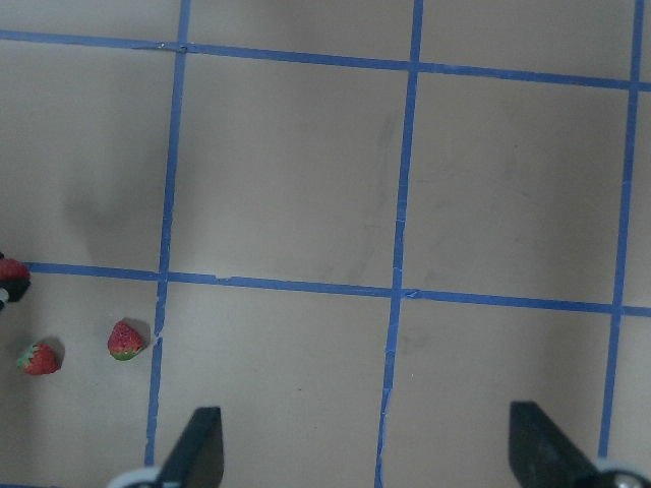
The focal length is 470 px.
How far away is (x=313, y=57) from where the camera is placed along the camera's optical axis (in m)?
0.49

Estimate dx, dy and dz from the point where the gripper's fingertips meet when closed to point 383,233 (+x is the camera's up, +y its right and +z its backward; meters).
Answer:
(0.071, 0.047, -0.334)

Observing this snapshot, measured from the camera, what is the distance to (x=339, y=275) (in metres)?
0.49

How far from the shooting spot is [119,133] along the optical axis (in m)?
0.49

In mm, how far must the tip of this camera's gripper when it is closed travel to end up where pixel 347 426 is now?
365

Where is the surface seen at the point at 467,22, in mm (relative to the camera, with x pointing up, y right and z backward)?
(231, 145, -488)

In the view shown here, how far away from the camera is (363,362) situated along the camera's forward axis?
49.8 centimetres

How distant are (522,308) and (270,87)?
35.1cm

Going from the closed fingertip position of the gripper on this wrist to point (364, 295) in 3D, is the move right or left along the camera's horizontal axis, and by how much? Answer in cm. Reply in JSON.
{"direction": "right", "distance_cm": 2.7}

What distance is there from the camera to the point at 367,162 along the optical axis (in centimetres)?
49.1

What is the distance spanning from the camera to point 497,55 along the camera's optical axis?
1.606 feet

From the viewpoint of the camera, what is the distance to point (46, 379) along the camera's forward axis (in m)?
0.49

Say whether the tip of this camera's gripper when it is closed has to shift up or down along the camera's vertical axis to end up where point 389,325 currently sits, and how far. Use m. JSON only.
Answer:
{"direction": "down", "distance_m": 0.027}

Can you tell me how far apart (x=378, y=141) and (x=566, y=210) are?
0.21 meters

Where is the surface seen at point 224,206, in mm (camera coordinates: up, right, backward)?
(40, -106, -490)

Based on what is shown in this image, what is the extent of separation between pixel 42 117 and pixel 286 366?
0.36 meters

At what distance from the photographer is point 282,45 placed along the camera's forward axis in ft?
1.59

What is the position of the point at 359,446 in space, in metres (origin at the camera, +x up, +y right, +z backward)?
(-0.214, 0.035, -0.501)

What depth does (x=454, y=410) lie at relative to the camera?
19.74 inches

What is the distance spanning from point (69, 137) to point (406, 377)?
1.410 feet

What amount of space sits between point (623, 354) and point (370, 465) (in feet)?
0.96

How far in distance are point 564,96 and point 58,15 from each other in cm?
52.9
